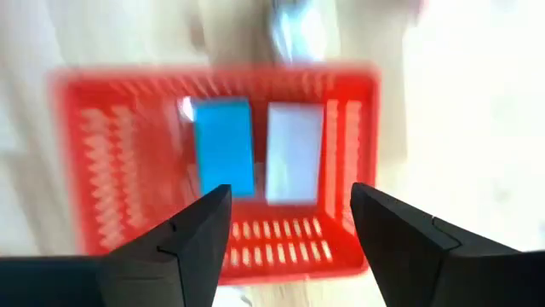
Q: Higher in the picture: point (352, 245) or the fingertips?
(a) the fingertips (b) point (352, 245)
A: a
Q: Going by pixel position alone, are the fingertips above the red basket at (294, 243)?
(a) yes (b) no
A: a
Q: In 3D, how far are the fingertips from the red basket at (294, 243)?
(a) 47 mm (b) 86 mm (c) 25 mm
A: b
